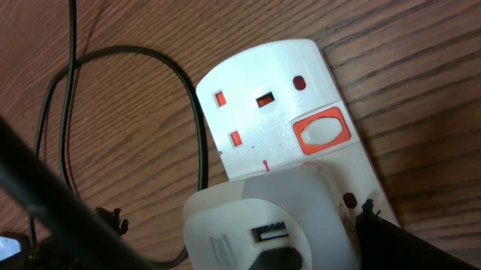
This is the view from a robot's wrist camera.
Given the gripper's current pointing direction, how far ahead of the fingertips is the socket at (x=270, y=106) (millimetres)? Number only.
37

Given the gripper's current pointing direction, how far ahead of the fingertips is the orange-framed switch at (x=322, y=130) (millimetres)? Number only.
25

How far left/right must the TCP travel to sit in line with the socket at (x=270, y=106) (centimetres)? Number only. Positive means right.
1.5

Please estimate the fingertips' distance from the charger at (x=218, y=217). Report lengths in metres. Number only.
0.009

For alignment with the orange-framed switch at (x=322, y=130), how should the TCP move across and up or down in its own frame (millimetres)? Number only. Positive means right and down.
37, -28

